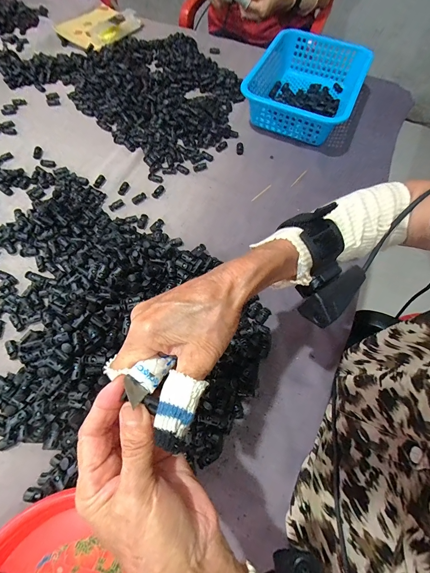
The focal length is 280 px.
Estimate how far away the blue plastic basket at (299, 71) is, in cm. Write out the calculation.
Edge pixels: (249, 72), (353, 108)
Real size ≈ 24.7 cm
Size in pixels = √((353 − 249)² + (108 − 72)²) = 110 px
Distance = focal length × real size ÷ size in pixels = 280 × 24.7 ÷ 110 = 62.9 cm
